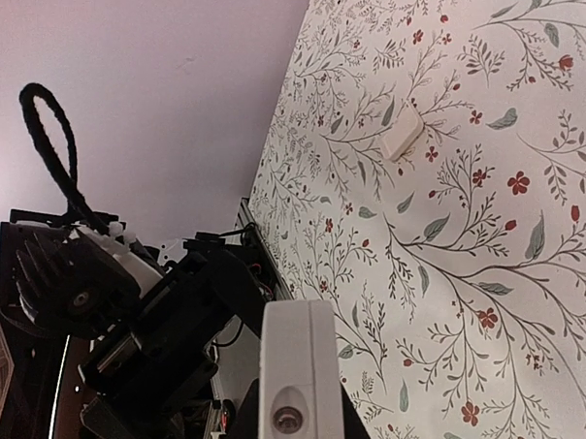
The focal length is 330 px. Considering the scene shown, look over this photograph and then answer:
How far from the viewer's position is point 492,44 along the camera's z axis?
0.209 meters

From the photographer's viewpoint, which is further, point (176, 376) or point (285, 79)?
point (285, 79)

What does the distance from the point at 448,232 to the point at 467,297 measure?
2.17 inches

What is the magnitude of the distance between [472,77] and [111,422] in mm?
341

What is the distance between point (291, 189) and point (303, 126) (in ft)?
0.350

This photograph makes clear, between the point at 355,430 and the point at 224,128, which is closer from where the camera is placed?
the point at 355,430

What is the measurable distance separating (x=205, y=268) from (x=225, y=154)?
0.611 m

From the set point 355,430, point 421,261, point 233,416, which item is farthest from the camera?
point 233,416

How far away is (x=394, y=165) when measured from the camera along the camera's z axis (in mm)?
316

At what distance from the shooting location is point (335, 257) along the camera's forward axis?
39.5 cm

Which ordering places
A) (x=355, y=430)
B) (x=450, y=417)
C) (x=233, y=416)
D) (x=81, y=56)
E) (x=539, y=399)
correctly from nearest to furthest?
1. (x=355, y=430)
2. (x=539, y=399)
3. (x=450, y=417)
4. (x=81, y=56)
5. (x=233, y=416)

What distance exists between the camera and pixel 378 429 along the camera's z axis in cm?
27.2

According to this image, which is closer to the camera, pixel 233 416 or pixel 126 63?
pixel 126 63

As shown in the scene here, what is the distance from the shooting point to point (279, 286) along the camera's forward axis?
538mm

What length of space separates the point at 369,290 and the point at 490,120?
7.89 inches

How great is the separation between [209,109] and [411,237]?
55.7 cm

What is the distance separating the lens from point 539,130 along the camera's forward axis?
6.88 inches

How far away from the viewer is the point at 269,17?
0.624m

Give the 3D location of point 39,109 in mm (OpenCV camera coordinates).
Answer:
(-549, -241, 545)

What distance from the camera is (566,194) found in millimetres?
156

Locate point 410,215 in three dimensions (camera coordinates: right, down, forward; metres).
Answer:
(0.107, -0.004, 0.288)

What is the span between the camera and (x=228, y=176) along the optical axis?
0.769m

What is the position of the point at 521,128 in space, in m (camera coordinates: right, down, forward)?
(0.160, -0.064, 0.189)
